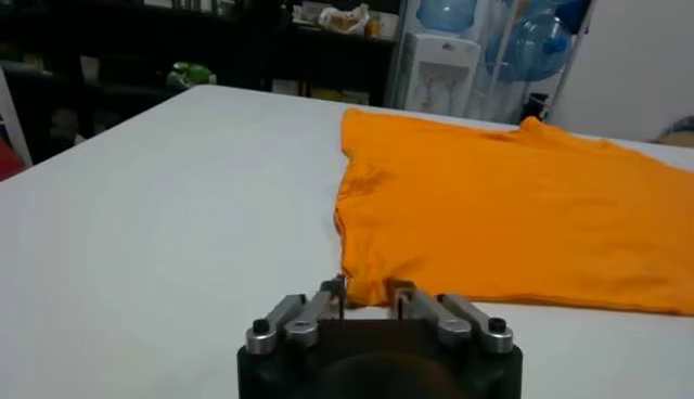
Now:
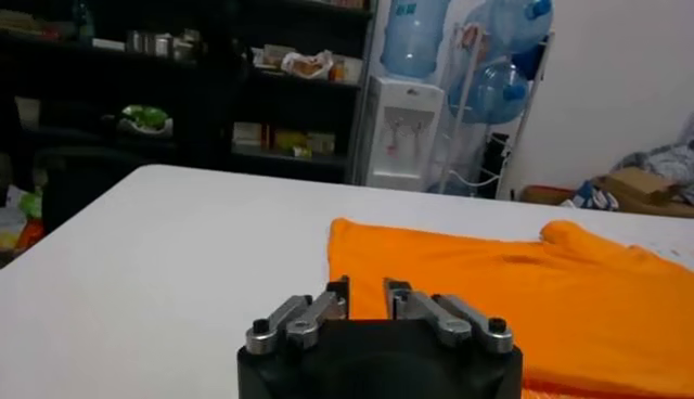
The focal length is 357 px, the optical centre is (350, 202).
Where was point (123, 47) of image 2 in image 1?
[171, 5]
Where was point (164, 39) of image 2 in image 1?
out of view
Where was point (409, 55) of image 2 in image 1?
[446, 8]
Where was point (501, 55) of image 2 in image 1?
[544, 8]
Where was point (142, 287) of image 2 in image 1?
[208, 151]
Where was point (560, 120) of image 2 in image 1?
[605, 80]
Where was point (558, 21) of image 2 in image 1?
out of view
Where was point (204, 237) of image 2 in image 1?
[254, 129]
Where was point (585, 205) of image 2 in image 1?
hidden
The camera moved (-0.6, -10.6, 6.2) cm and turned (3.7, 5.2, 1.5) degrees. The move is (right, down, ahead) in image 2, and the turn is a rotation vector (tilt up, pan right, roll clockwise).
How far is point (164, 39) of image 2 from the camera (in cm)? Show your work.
Match in image 1: out of view, so can't triangulate
Estimated depth ≈ 149.6 cm
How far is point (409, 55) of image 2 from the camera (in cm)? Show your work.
Match in image 1: (446, 8)
Lens distortion: small
Corrected for the turn = (446, 8) rotated by (-3.7, -5.2, -1.5) degrees = (405, 38)
Parallax in y = 38 - 55 = -17 px
Pixels from centre = 38 - 202 = -164 px
Depth = (focal length * move down - pixels from centre * move ahead) / parallax = (357 * (-10.6) - (-164) * 6.2) / (-17) = (-3784.2 - (-1016.8)) / (-17) = -2767.4 / (-17) = 162.8 cm
